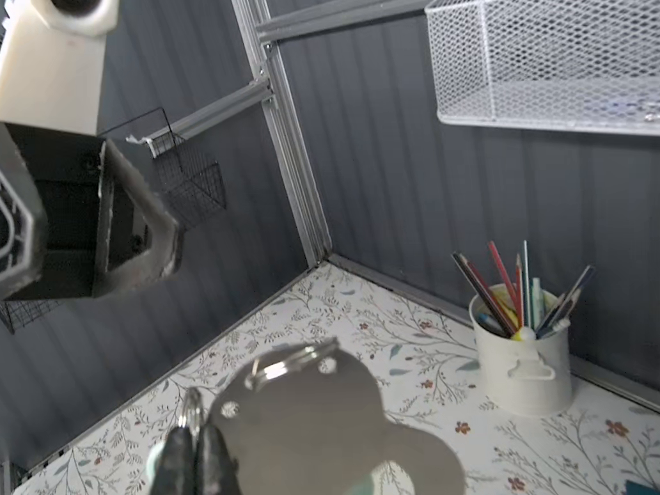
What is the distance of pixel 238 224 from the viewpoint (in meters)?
0.869

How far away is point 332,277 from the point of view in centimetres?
91.5

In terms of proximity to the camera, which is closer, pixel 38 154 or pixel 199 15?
pixel 38 154

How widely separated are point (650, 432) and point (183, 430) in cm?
63.1

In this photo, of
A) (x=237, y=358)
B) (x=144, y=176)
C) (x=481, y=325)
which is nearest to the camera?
(x=144, y=176)

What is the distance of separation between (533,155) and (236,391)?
22.41 inches

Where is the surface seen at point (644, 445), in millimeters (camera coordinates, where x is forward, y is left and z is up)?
(584, -304, -186)

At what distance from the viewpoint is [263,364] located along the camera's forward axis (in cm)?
9.9

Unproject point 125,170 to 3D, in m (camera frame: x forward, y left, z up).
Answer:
(0.148, 0.077, 0.027)

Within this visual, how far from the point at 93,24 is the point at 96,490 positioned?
67.8 cm

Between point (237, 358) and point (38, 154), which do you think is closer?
point (38, 154)

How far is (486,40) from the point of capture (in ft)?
1.371

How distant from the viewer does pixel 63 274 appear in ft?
0.530

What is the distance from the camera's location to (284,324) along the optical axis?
83.4cm

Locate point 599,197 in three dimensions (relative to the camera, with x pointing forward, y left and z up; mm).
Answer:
(572, -275, 55)

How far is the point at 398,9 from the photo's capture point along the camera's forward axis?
580mm

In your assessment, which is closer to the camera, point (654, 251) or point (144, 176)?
point (144, 176)

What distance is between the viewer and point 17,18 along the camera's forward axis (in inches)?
5.21

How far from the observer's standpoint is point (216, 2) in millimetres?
720

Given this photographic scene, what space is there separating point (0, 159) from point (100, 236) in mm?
62

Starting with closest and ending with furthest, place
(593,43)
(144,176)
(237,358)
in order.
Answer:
(144,176) → (593,43) → (237,358)

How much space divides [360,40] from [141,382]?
2.301 feet

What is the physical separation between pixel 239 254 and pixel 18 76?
0.756 meters
